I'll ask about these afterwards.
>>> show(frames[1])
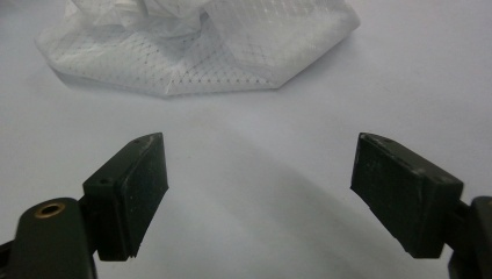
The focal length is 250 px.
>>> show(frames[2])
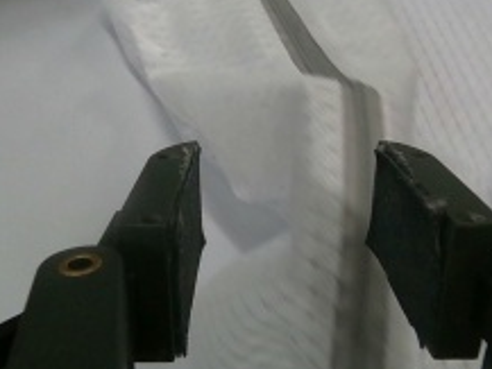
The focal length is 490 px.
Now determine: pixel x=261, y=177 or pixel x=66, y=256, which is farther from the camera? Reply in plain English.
Pixel x=261, y=177, by depth.
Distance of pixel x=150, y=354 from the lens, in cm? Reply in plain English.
Around 7.9 centimeters.
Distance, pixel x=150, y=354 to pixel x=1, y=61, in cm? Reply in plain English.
Looks like 27.6 centimeters.
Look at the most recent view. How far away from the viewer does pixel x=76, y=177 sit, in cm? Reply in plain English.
That's 24.8 centimeters.
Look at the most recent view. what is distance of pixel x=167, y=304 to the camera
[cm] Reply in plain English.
Around 7.6 centimeters.
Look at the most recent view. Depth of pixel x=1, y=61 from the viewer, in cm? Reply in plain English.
Estimated at 29.8 centimeters.
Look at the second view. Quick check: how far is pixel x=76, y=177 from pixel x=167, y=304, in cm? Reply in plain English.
18.8 centimeters
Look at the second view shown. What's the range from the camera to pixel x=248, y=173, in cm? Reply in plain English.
About 21.3 centimeters from the camera.
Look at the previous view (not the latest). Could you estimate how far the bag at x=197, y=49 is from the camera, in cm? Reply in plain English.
Close to 18.8 centimeters.
